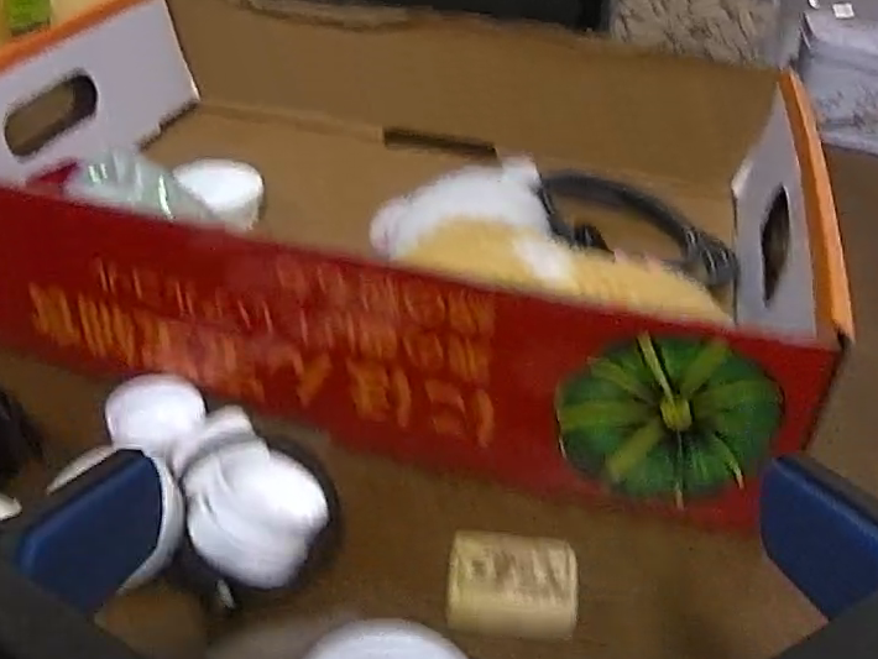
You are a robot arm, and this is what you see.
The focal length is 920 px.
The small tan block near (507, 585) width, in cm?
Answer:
I'd put it at 3.1 centimeters.
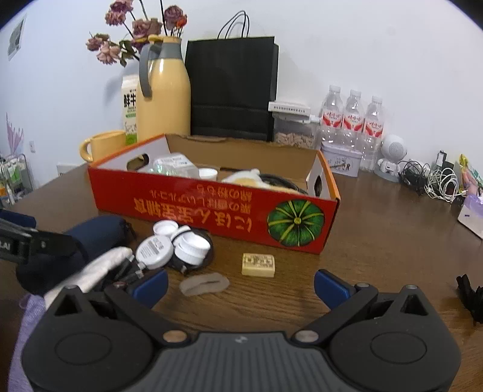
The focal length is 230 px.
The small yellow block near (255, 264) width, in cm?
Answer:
I'd put it at 3.1 centimeters.
